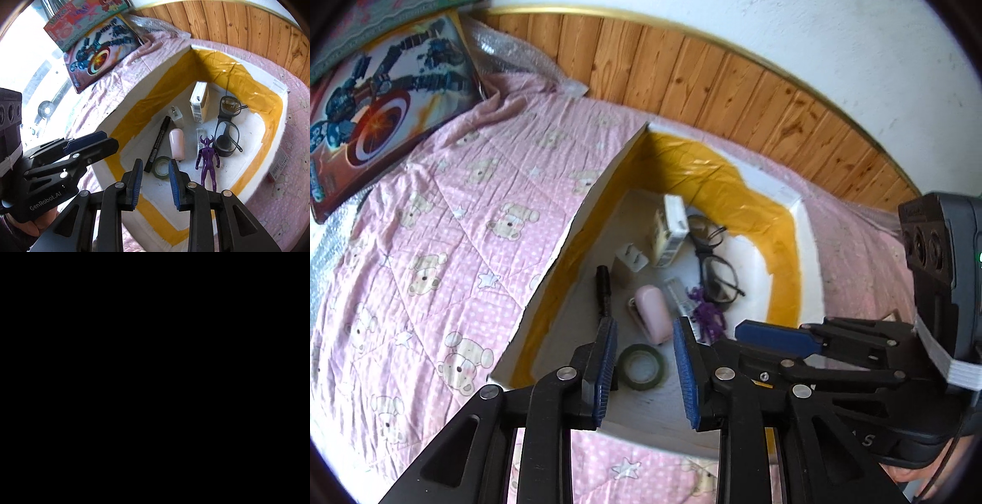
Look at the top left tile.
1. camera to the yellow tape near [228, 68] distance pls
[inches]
7.1
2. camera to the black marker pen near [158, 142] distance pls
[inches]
10.1
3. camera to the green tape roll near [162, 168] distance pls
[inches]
9.3
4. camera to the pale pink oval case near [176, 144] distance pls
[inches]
8.4
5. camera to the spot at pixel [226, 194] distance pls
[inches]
2.5
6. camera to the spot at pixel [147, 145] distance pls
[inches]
10.8
